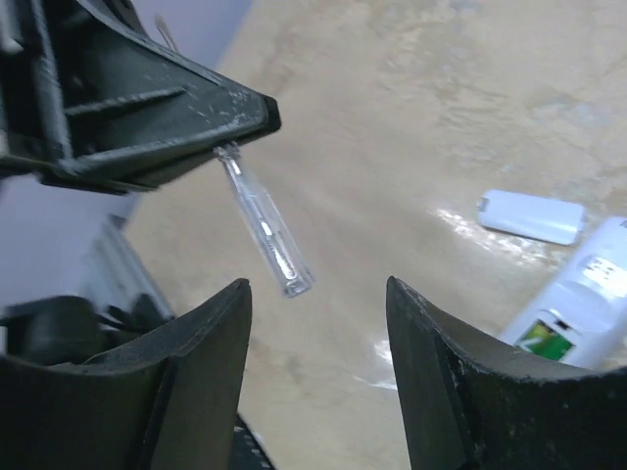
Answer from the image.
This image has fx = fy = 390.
> Find the difference in distance from the camera, the spot at (48, 246) versus the spot at (147, 441).
A) 0.51 metres B) 0.87 metres
A) 0.51 metres
> What's the range from the camera to the spot at (356, 408)?
A) 0.19 metres B) 0.29 metres C) 0.12 metres
B) 0.29 metres
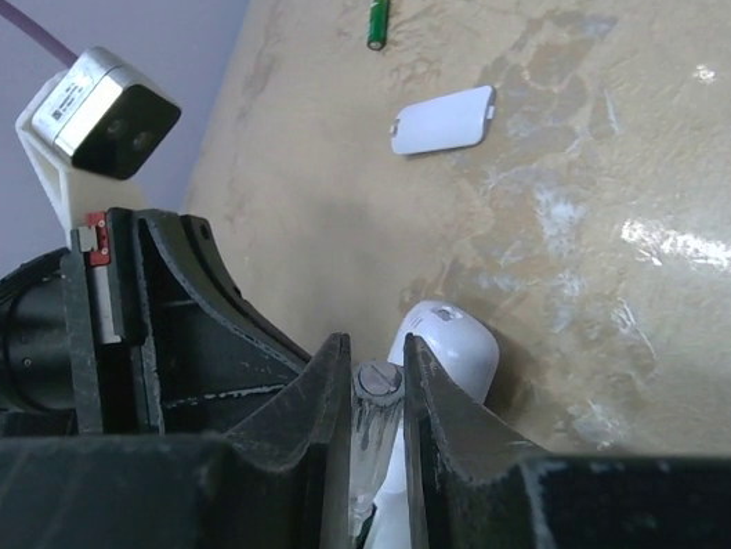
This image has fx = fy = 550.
> What's the range from the camera to the spot at (282, 336)?
A) 0.23 metres B) 0.40 metres
A) 0.23 metres
